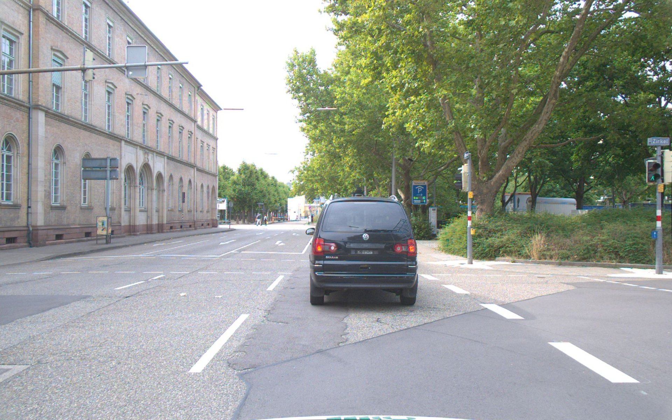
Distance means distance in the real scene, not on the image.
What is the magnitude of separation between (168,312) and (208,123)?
56.9m

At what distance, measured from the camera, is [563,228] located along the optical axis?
2122 cm

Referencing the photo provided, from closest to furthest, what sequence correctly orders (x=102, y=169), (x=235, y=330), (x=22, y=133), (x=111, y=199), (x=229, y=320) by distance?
(x=235, y=330), (x=229, y=320), (x=22, y=133), (x=102, y=169), (x=111, y=199)

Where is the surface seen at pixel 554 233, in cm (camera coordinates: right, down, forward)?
(750, 91, 1987)

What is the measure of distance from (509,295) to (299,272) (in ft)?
20.8

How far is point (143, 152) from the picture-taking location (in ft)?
129

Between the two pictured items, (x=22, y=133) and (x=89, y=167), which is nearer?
(x=22, y=133)

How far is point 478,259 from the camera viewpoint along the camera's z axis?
19782mm

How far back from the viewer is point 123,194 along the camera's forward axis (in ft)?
116

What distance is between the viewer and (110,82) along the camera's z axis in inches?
1307

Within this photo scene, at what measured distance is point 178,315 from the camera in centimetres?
833

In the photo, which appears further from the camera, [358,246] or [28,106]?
[28,106]

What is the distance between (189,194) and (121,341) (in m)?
48.5

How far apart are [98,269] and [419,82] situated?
13.2 meters

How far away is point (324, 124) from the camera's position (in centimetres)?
4460

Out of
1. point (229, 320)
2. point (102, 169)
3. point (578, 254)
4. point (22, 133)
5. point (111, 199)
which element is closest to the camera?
point (229, 320)

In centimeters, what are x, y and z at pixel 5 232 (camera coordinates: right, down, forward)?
(-1354, 101, 2275)

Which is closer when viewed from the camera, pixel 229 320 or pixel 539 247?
pixel 229 320

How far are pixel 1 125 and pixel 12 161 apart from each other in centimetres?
180

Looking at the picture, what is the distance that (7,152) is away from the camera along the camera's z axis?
23.5 meters

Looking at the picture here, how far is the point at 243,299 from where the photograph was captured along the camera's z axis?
10.0 metres

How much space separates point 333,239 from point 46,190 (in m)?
21.7

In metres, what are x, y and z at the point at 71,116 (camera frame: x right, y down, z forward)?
(-13.48, -4.30, 28.28)
